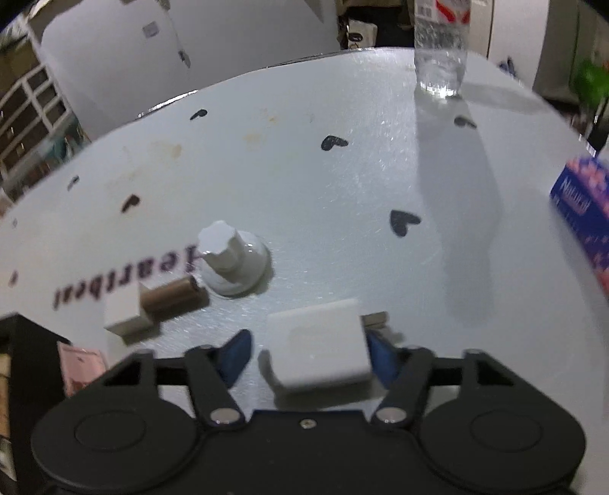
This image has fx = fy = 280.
Point to a white plastic charger block.

(319, 347)

Can you tell how far the spot at (434, 71) is from the camera?

0.266 m

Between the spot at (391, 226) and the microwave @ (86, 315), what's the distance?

I don't see a microwave.

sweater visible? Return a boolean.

False

closest to cam between the spot at (319, 198) and the spot at (243, 113)?

The spot at (319, 198)

